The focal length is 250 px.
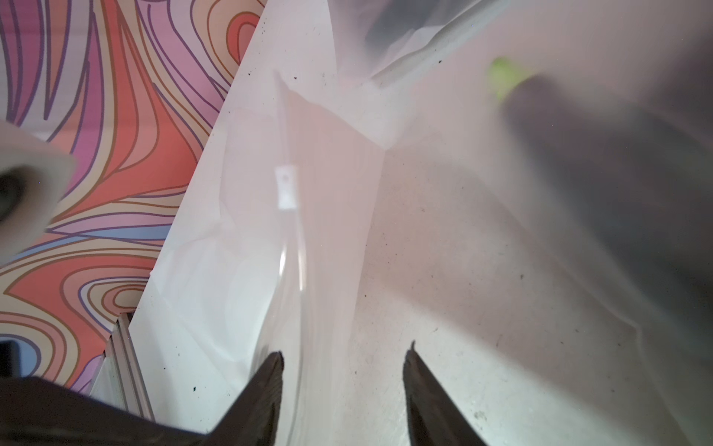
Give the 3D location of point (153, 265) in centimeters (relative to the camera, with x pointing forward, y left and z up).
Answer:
(47.2, 36.1, -7.6)

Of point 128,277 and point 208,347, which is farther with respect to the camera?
point 128,277

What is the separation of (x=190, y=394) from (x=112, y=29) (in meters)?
0.47

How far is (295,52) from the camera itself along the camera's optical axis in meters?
0.34

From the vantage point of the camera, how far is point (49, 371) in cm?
41.4

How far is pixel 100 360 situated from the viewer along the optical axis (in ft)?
1.51

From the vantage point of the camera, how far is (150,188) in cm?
43.8

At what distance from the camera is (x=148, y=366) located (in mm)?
366

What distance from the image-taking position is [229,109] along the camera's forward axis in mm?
417

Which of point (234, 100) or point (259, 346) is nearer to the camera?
point (259, 346)

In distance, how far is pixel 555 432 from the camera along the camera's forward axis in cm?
12.1

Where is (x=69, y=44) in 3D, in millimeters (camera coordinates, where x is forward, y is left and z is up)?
(334, 368, 222)

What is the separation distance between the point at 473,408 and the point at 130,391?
47.5 cm

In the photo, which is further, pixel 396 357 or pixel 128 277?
pixel 128 277

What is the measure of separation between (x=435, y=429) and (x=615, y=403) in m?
0.11

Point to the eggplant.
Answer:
(598,162)

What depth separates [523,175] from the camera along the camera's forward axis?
149 millimetres

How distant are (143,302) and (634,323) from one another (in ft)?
1.87
